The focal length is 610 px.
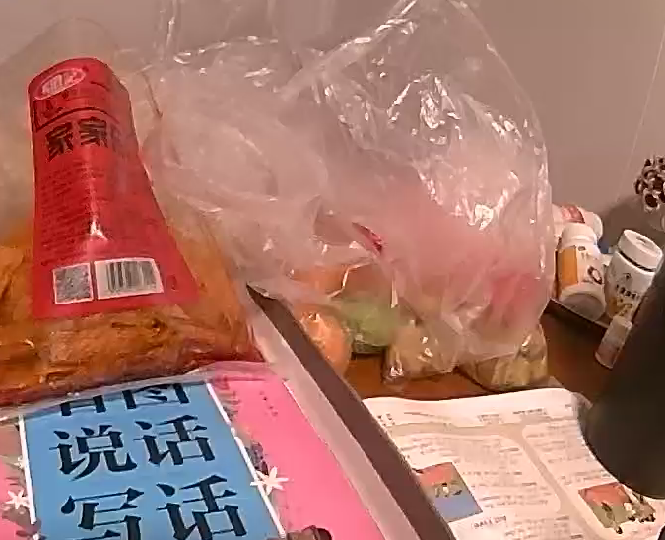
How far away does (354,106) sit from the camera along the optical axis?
0.376 m

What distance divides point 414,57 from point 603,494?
12.38 inches

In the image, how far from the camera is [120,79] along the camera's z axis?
1.249 feet

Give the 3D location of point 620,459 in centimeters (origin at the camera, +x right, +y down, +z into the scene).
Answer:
(21.6, 12.0, 39.6)

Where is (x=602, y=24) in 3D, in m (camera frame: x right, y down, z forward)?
(0.435, -0.406, 0.840)

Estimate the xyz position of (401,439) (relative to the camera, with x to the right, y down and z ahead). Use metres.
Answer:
(0.044, 0.102, 0.363)

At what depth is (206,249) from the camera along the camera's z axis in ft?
1.276

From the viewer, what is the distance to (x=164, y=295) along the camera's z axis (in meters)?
0.335

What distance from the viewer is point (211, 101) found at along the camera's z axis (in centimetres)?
38.5

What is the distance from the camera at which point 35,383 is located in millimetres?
296

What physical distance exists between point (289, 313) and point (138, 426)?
128 mm

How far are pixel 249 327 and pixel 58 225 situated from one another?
13.9 centimetres

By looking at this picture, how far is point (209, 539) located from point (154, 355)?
11.9 centimetres

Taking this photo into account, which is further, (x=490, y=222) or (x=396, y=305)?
(x=396, y=305)

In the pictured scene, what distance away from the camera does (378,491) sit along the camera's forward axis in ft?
0.978

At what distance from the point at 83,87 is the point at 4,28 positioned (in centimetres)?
97.7

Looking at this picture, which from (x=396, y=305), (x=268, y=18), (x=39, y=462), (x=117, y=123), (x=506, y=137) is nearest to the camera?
(x=39, y=462)

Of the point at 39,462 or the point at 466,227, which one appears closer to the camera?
the point at 39,462

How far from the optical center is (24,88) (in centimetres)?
35.0

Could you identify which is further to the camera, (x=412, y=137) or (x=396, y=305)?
(x=396, y=305)

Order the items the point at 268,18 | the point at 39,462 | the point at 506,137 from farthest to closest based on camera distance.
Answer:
1. the point at 268,18
2. the point at 506,137
3. the point at 39,462

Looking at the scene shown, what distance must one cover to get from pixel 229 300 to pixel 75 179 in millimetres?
121

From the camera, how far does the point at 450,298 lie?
41.7cm
